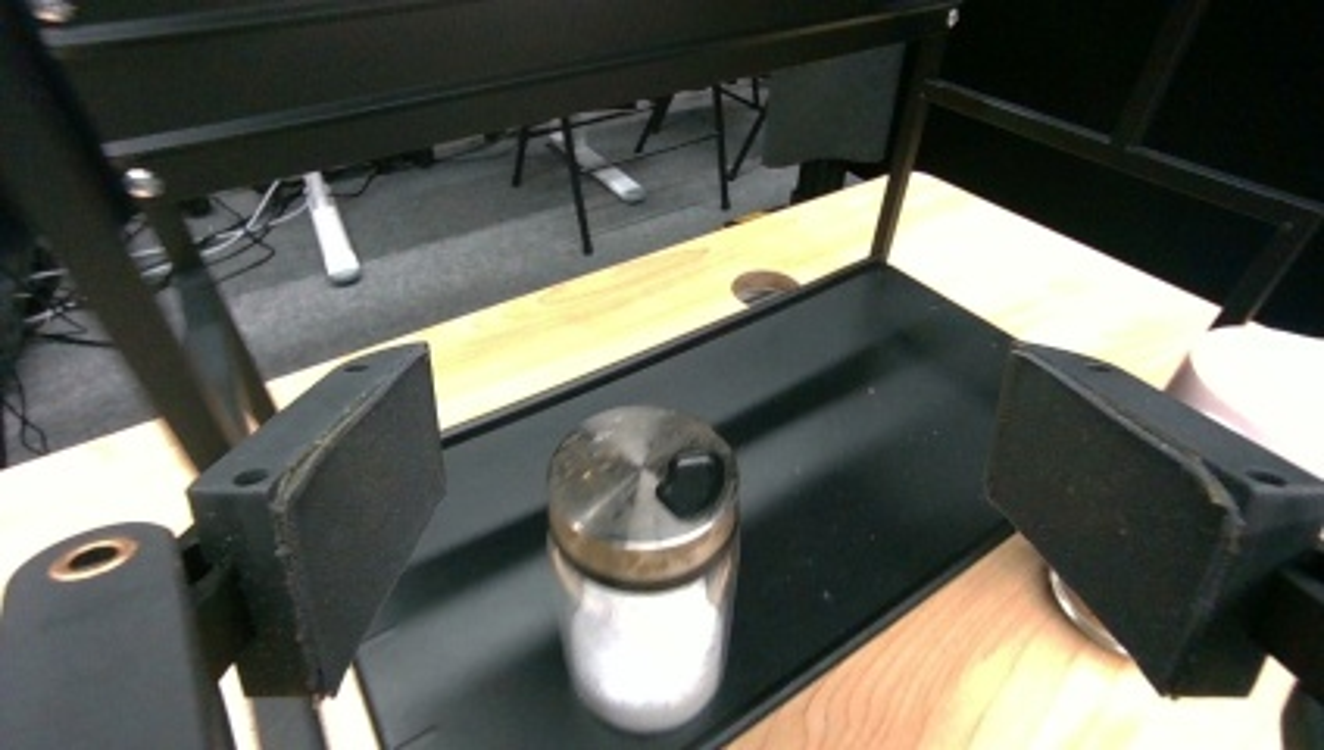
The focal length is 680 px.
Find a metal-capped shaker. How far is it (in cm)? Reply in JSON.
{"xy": [641, 476], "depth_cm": 16.2}
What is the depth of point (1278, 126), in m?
0.523
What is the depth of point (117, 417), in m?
1.302
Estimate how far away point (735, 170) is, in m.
2.184
